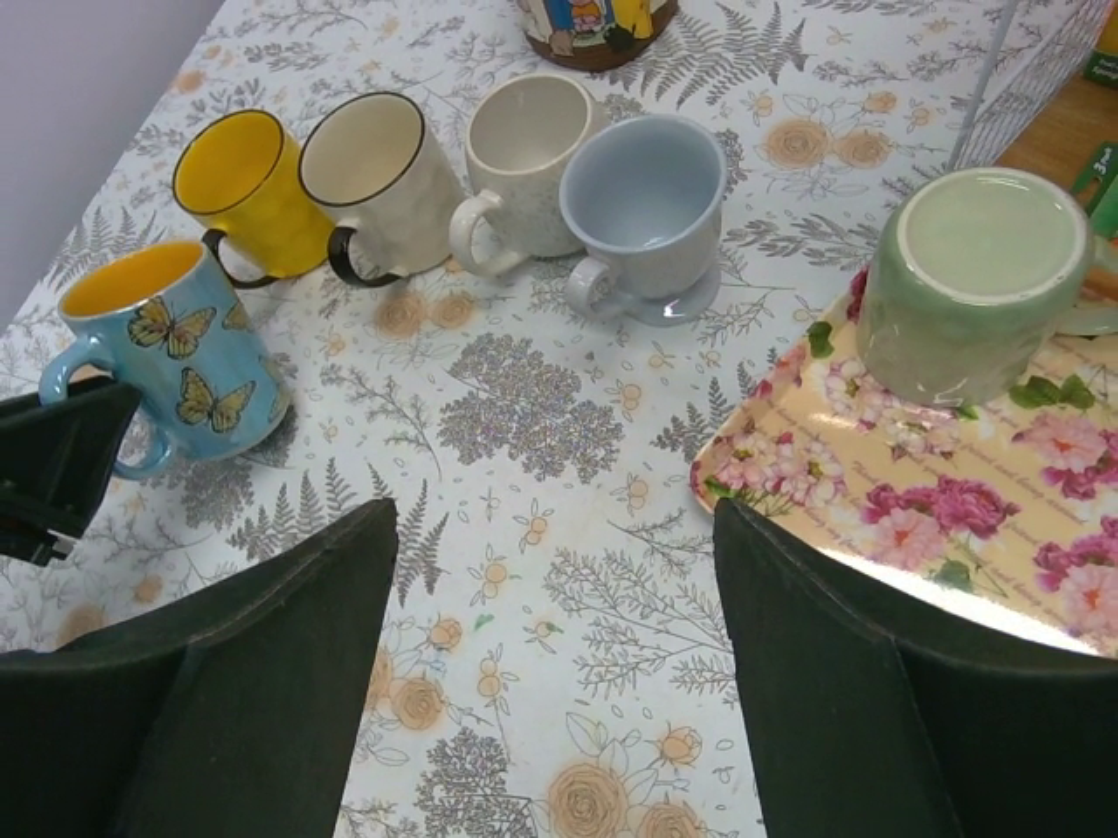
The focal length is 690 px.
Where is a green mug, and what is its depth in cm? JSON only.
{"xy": [980, 266], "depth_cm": 28.6}
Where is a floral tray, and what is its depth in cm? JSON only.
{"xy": [980, 510], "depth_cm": 33.2}
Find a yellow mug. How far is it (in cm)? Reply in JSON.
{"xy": [234, 178], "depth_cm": 49.8}
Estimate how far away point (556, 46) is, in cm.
50.3
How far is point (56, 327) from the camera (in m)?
0.577
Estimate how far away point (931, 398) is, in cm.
34.8
